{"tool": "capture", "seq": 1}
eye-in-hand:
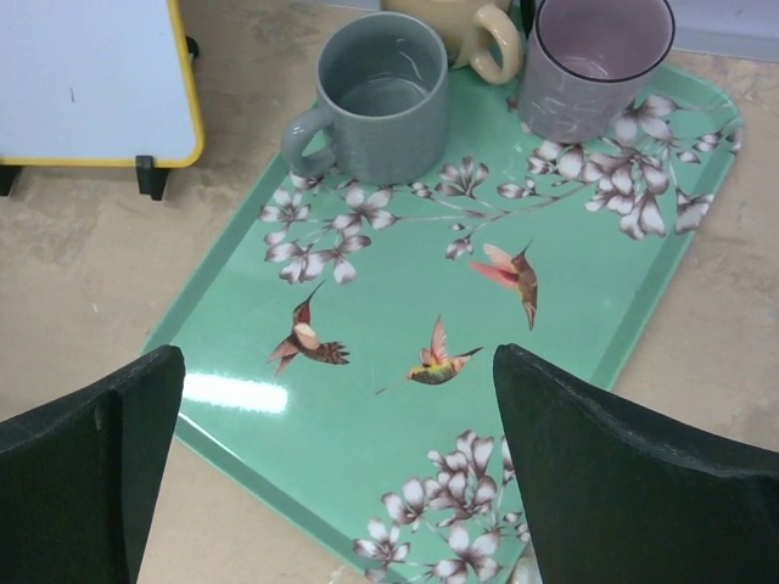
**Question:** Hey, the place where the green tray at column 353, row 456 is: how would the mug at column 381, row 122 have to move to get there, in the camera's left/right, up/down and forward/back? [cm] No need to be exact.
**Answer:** left 2; down 23; forward 3

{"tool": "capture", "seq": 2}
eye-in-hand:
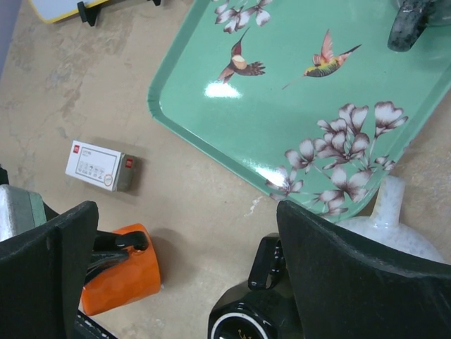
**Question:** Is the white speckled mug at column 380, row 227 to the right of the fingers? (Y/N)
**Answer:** Y

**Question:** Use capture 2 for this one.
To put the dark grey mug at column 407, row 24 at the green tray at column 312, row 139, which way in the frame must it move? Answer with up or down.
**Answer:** down

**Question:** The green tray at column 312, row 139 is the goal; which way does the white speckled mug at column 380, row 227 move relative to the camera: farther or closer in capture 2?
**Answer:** farther

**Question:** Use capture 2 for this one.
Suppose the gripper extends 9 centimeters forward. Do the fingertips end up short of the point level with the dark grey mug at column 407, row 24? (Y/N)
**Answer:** Y

